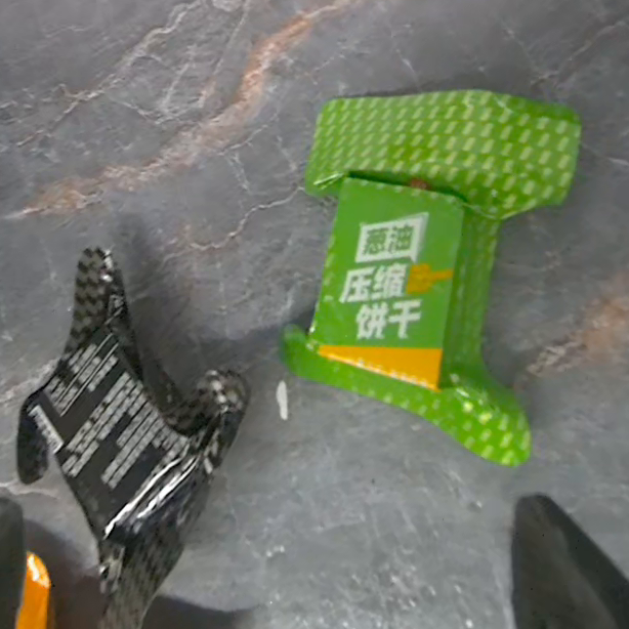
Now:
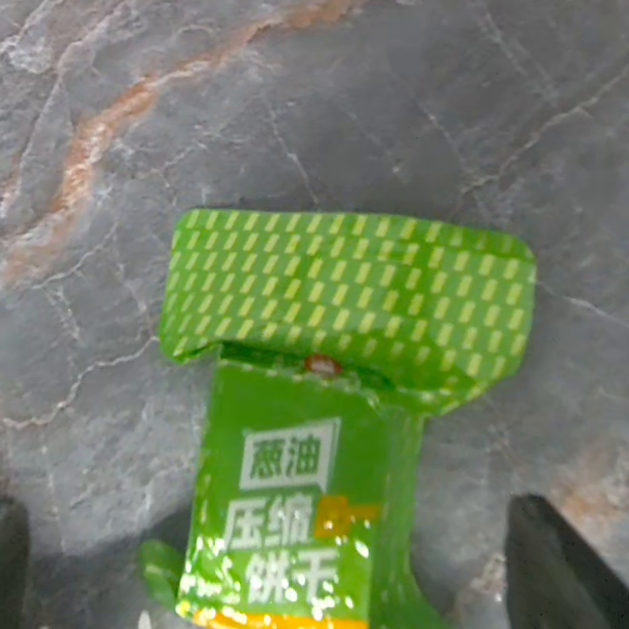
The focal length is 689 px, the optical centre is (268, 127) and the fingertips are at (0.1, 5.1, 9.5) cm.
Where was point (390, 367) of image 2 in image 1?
[467, 188]
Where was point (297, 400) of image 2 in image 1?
[398, 203]
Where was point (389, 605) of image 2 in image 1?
[461, 364]
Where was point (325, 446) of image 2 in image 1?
[416, 231]
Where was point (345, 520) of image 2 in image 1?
[428, 281]
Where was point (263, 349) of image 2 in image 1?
[376, 175]
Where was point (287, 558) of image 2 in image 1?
[386, 307]
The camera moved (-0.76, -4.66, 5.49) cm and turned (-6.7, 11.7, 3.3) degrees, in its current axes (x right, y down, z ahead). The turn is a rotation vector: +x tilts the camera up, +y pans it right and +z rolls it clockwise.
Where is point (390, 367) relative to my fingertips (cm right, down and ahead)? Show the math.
In image 1: (467, 188)
Lens distortion: small
Without the rotation = (467, 188) rotated by (6.7, -11.7, -3.3) degrees = (321, 99)
Disparity in y = 99 − 367 = -268 px
Pixels from centre = 99 − 127 = -28 px
Depth = (focal length × move down − pixels from centre × move ahead) ÷ disparity = (689 × (-4.66) − (-28) × 5.49) ÷ (-268) = (-3210.74 − (-153.72)) ÷ (-268) = -3057.02 ÷ (-268) = 11.4 cm
Right of the camera ≈ 2.0 cm
Down from the camera ≈ 3.7 cm
From the fingertips = (right, down, depth) − fingertips = (2.0, 3.7, 11.4) − (0.1, 5.1, 9.5) = (1.9, -1.4, 1.9) cm
Would the fingertips close on that exact spot? no
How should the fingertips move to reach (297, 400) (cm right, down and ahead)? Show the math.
In image 1: (398, 203)
Lens distortion: small
Without the rotation = (398, 203) rotated by (6.7, -11.7, -3.3) degrees = (257, 118)
Disparity in y = 118 − 400 = -282 px
Pixels from centre = 118 − 127 = -9 px
Depth = (focal length × move down − pixels from centre × move ahead) ÷ disparity = (689 × (-4.66) − (-9) × 5.49) ÷ (-282) = (-3210.74 − (-49.41)) ÷ (-282) = -3161.33 ÷ (-282) = 11.2 cm
Right of the camera ≈ 0.5 cm
Down from the camera ≈ 4.1 cm
From the fingertips = (right, down, depth) − fingertips = (0.5, 4.1, 11.2) − (0.1, 5.1, 9.5) = (0.4, -1.0, 1.7) cm
Would the fingertips close on that exact spot? no
